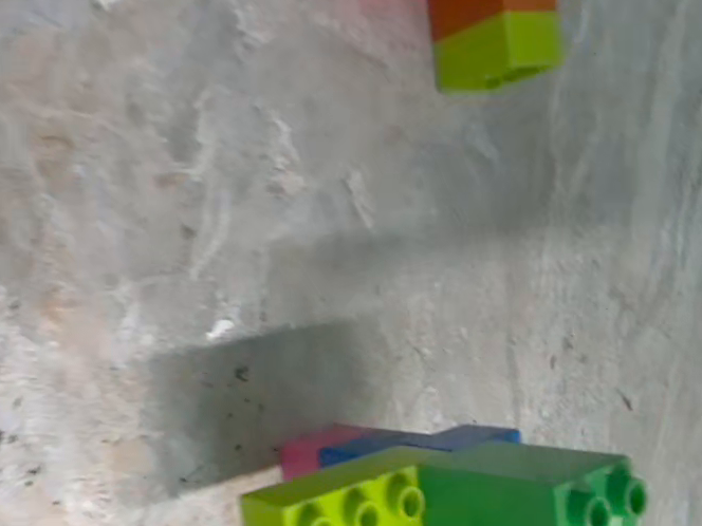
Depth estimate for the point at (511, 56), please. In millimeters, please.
310 millimeters

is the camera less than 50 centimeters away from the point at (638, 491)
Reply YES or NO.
YES

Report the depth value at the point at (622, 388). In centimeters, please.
40.7 centimeters

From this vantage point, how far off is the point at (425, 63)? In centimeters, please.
32.6 centimeters

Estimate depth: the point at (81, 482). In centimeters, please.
20.1 centimeters

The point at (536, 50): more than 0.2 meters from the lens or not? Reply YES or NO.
YES

